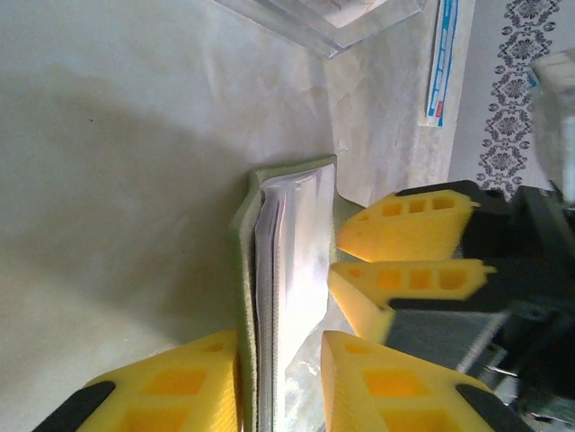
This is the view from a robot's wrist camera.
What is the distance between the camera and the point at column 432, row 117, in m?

I'd estimate 0.397 meters.

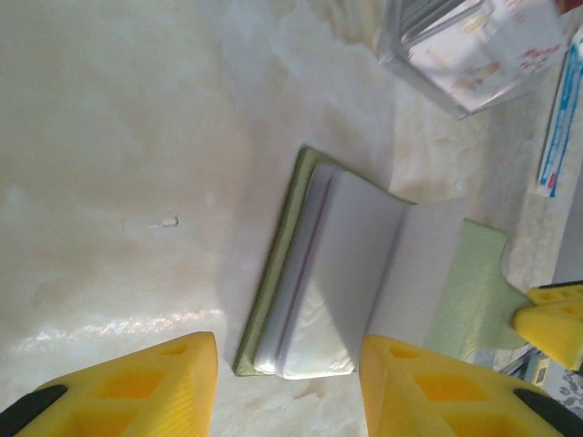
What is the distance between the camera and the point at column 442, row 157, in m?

I'd estimate 0.247 meters.

